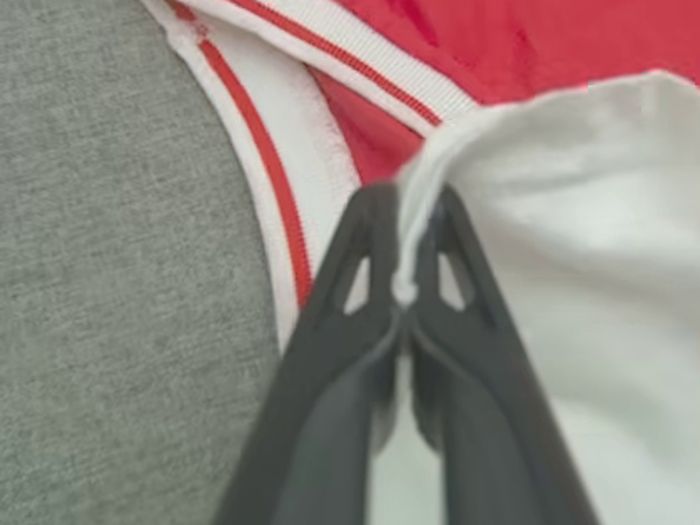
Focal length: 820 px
### Estimate the camera's range to the surface at <117, 34>. I need it in m.
0.182

### Which is farther away in this picture, the surface at <299, 76> or the surface at <657, 251>?
surface at <299, 76>

### For this image, determine the depth of the surface at <533, 147>. I need it in m.
0.117

